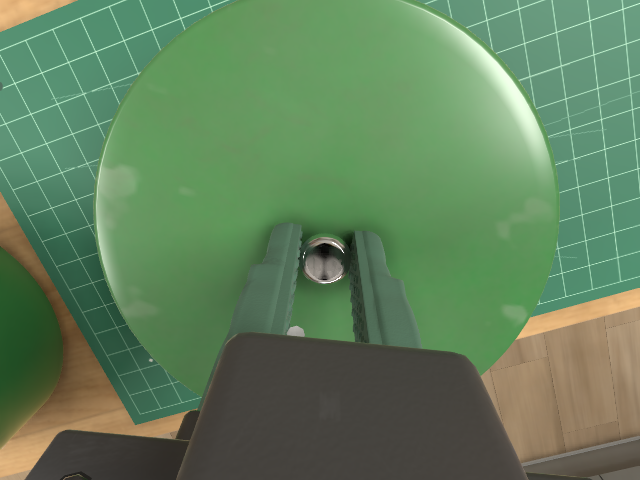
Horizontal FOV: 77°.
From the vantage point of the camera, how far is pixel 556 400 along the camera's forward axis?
4.541 feet

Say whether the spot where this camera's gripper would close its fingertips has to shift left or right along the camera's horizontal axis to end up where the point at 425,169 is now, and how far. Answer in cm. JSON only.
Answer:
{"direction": "right", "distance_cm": 4.0}

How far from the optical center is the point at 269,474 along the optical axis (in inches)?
1.31

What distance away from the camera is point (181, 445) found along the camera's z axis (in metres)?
0.059

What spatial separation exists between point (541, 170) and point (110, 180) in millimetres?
175

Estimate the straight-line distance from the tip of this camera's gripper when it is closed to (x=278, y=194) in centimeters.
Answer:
2.9

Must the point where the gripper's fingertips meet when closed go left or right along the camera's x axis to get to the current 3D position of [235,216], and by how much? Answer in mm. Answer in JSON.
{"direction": "left", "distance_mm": 37}

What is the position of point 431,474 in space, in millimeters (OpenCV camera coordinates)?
(10, 20, 35)

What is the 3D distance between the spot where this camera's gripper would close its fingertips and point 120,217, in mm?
87

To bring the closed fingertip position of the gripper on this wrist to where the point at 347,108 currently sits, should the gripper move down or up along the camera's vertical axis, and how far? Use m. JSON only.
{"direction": "up", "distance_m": 0.053}

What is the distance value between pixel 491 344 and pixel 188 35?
0.182m

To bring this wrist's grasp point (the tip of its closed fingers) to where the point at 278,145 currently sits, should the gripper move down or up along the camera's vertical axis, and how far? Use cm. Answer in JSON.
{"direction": "up", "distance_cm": 3.9}

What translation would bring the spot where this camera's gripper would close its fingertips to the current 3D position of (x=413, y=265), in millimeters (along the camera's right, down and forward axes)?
(38, 9, 5)

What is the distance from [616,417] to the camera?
1.402m

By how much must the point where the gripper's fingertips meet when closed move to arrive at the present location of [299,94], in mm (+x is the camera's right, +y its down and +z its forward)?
(-10, -58, -15)

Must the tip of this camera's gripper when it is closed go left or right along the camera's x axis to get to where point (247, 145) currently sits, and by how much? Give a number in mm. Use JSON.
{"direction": "left", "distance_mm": 31}

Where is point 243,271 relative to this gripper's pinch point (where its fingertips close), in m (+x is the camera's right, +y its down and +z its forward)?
(-0.036, 0.011, 0.007)

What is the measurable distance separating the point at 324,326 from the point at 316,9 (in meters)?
0.128

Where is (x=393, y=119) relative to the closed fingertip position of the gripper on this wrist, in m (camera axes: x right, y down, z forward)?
(0.026, -0.049, -0.013)

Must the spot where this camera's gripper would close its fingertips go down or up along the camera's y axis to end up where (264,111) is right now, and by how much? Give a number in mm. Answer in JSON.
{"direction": "up", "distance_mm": 52}
